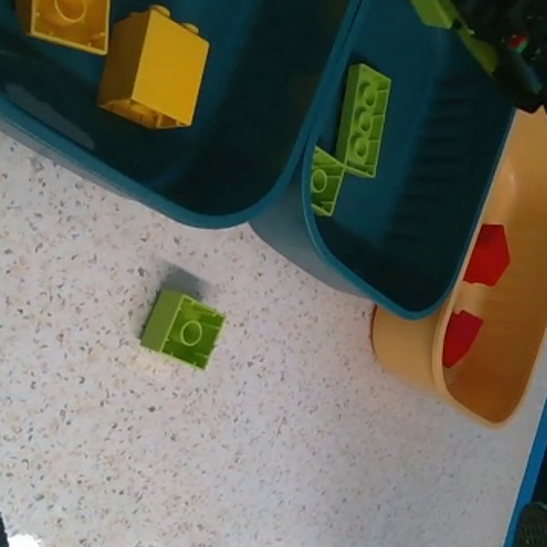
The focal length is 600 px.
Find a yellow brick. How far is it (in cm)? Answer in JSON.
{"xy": [156, 55], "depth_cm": 24.9}
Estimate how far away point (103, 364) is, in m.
0.295
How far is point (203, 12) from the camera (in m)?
0.296
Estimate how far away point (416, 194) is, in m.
0.416
